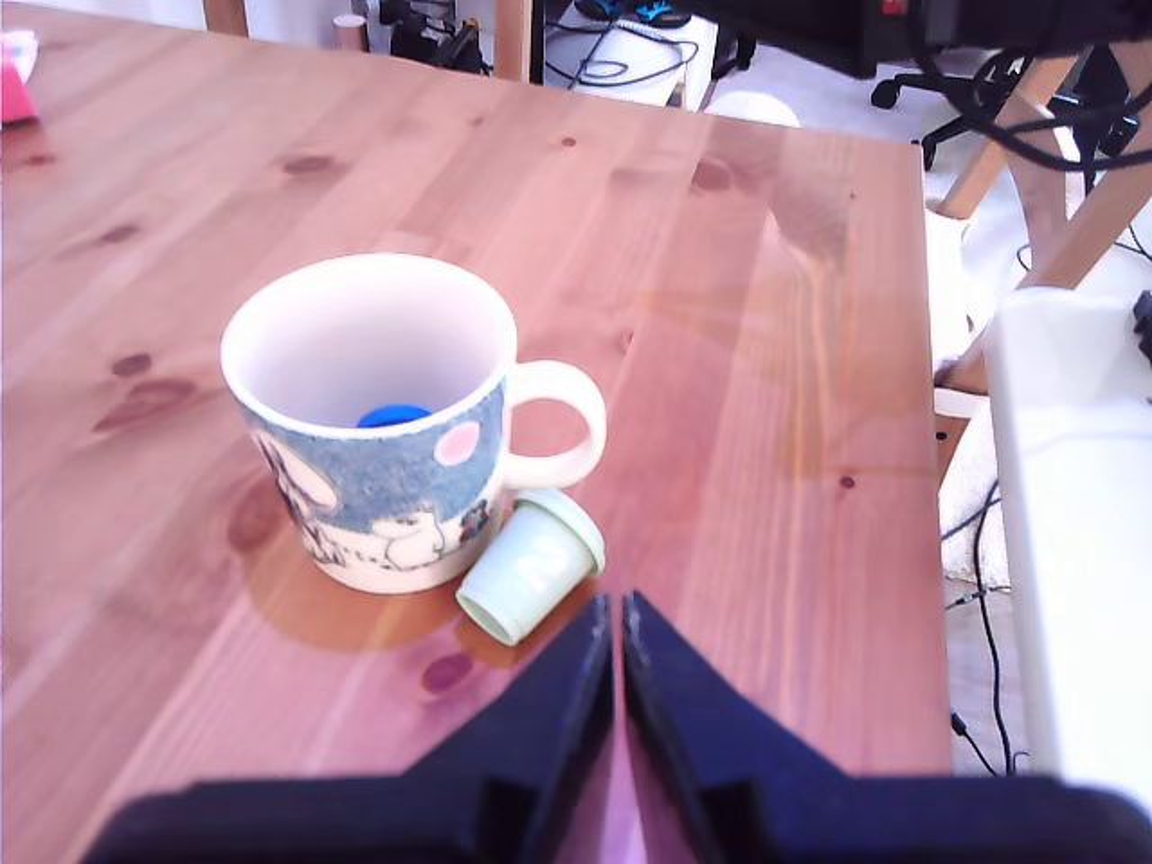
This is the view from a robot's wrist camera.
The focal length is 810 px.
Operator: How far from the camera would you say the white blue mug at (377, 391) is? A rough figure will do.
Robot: It's 29 cm away.
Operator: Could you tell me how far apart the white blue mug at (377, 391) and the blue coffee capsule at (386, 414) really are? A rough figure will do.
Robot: My estimate is 3 cm.
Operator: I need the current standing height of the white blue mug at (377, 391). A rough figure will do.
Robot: I'd say 8 cm.
